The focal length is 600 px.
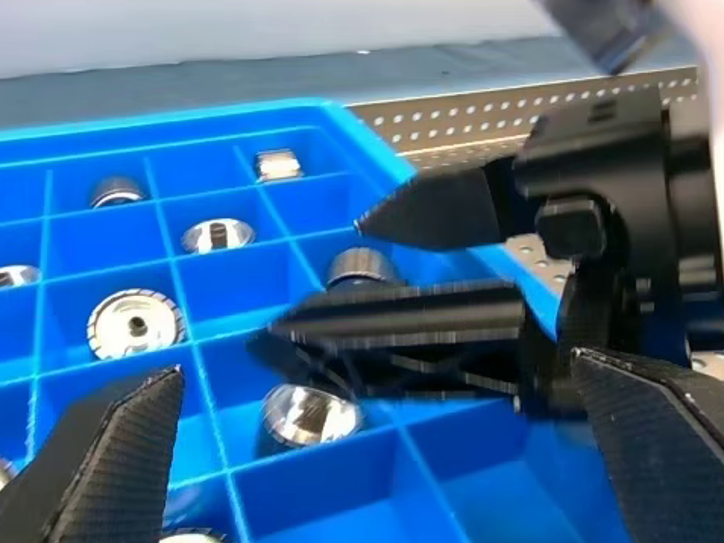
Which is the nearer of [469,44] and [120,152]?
[120,152]

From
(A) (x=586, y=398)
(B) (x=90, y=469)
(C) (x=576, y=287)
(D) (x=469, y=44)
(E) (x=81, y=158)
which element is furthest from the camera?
(D) (x=469, y=44)

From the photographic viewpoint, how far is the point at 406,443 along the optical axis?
169 mm

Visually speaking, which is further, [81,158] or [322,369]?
[81,158]

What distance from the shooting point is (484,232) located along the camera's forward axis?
174 millimetres

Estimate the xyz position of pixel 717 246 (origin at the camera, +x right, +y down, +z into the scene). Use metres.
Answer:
(0.067, -0.005, 0.118)

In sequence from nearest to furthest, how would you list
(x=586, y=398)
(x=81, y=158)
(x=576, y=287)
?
(x=586, y=398) < (x=576, y=287) < (x=81, y=158)

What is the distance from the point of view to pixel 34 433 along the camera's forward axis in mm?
169

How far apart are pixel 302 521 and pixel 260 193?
6.27 inches

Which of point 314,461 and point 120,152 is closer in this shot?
point 314,461

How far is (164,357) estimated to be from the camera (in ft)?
0.660

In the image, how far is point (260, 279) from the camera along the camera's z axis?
264 millimetres

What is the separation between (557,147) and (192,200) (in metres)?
0.192

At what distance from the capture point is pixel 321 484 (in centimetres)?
18.1

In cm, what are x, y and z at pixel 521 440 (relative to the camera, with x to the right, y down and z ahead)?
(5.5, 5.8, 21.1)

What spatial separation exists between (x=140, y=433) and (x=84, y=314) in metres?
0.169

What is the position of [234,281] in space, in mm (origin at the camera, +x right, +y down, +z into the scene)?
(-55, 4, 259)

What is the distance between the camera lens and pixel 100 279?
22.9 centimetres

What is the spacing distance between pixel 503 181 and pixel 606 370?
0.075m

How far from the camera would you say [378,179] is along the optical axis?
0.951 ft

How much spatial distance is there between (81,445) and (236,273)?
19.1 centimetres

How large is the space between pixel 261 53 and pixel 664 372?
598 millimetres

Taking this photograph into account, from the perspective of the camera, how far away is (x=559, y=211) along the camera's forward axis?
0.430 ft
